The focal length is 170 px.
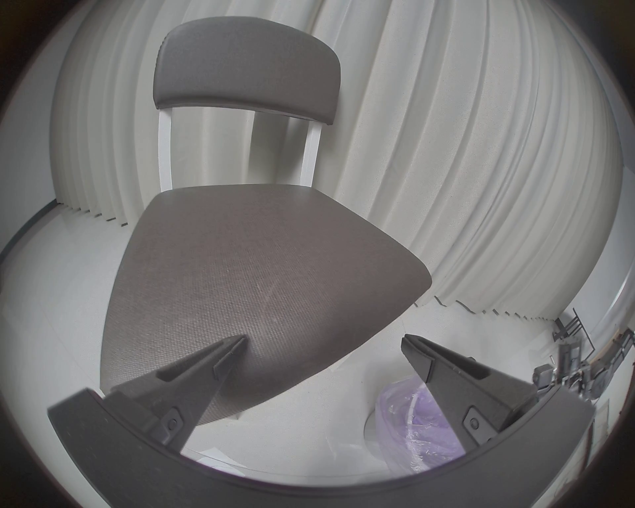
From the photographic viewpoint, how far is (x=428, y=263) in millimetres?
637

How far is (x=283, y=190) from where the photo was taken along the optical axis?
0.342m

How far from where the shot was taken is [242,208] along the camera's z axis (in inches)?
9.28

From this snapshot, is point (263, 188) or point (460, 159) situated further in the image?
point (460, 159)

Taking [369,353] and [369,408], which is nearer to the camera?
[369,408]

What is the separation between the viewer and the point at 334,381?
0.439 metres

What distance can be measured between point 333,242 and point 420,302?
0.788 metres

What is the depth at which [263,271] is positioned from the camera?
145 mm

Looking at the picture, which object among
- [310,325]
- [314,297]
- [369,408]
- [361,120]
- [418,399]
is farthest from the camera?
[361,120]

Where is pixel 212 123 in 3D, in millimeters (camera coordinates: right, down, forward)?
(-354, -447, 431)

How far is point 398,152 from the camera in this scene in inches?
17.20

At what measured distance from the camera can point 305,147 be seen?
1.334 feet

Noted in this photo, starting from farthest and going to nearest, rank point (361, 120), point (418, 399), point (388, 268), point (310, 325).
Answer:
1. point (361, 120)
2. point (418, 399)
3. point (388, 268)
4. point (310, 325)

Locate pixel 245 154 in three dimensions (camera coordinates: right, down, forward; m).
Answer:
(-0.229, -0.322, 0.473)

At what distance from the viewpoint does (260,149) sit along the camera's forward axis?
46.0 cm

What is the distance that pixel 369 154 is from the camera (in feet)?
1.554

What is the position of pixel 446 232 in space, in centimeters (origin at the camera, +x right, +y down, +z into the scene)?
(49.7, -8.5, 55.6)

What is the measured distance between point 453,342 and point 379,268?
83.9 cm

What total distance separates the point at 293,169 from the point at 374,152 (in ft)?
0.839

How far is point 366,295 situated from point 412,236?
20.79 inches

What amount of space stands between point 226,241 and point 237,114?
1.765 ft

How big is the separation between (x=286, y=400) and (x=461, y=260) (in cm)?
91.4

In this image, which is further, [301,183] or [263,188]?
[301,183]
